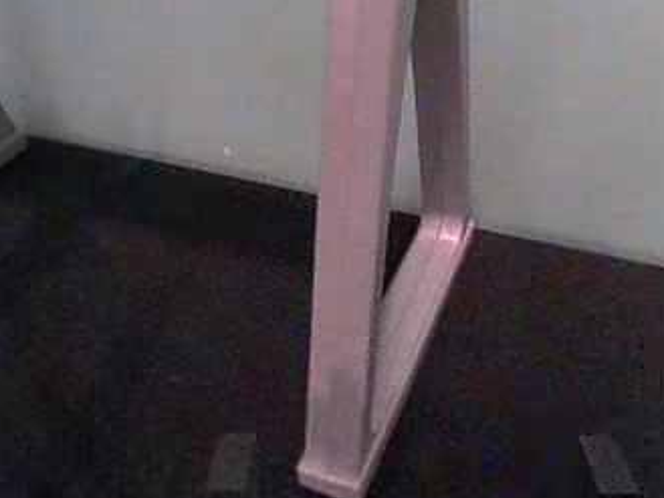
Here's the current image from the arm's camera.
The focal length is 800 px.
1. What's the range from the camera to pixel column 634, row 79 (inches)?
13.5 inches
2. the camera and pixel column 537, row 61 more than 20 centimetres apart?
yep
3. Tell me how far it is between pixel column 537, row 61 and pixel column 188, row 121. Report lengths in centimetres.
20.5 centimetres
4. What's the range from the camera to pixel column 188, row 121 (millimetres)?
459 millimetres
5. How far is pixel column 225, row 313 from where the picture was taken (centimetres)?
37.5 centimetres
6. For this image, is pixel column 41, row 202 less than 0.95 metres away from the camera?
yep
